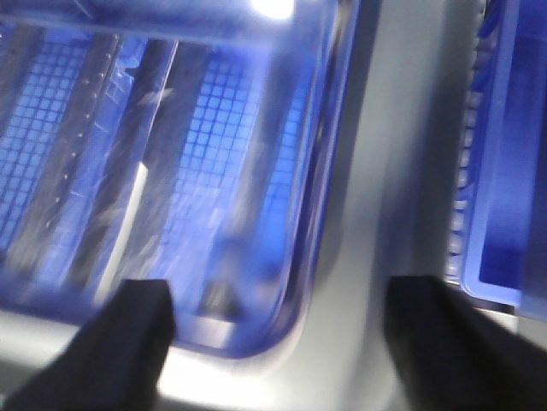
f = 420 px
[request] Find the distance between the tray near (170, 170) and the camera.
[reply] 24.1 cm
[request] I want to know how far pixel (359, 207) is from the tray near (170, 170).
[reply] 10.7 cm
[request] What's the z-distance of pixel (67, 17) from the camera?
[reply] 26.4 cm
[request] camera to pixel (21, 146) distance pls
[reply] 25.2 cm
